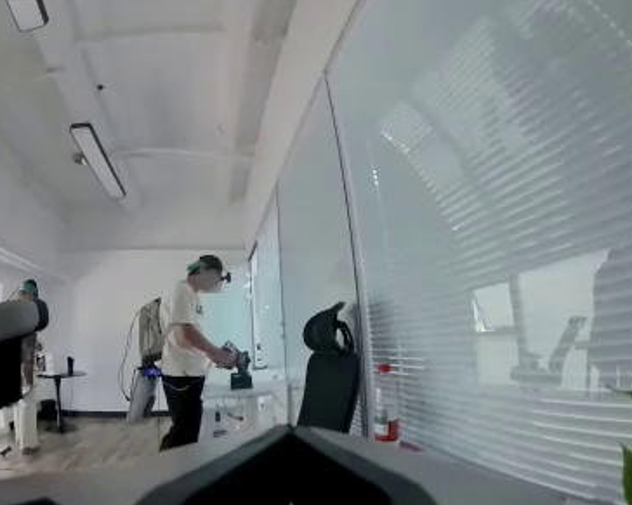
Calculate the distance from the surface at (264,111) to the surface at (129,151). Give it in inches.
Estimated: 65.0 in.

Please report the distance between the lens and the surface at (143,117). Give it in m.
Approximately 2.452 m.

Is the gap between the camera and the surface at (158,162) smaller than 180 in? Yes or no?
Yes

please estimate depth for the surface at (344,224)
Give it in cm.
110.8 cm.

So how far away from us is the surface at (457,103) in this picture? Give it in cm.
58.4 cm.

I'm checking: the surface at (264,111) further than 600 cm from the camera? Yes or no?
No

